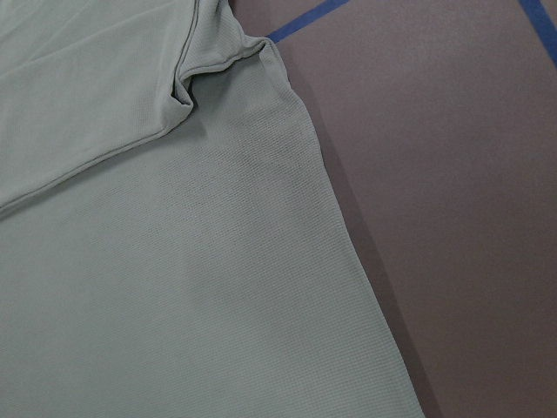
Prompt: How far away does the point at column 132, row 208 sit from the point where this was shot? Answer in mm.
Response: 344mm

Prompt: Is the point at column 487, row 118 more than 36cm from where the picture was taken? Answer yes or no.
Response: no

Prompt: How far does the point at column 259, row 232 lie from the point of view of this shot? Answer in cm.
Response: 30cm

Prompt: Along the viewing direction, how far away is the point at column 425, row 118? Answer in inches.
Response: 10in

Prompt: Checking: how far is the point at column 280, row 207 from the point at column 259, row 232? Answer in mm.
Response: 24mm

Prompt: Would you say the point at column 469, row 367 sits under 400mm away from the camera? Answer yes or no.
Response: yes

